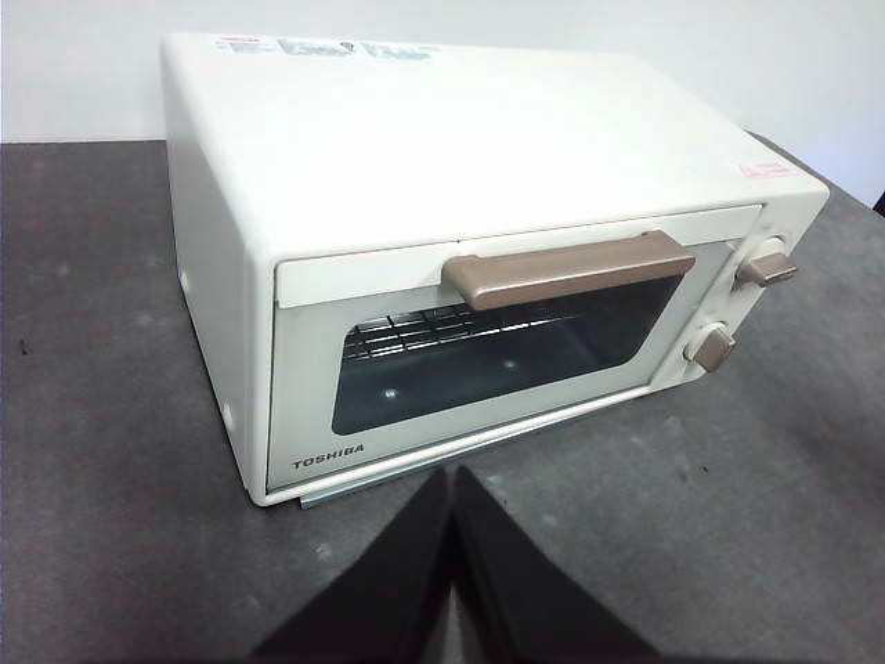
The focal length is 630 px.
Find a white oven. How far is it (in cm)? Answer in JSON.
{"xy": [450, 249], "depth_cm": 27.3}
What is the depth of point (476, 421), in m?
0.398
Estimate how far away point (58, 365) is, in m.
0.424
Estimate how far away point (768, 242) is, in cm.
38.7
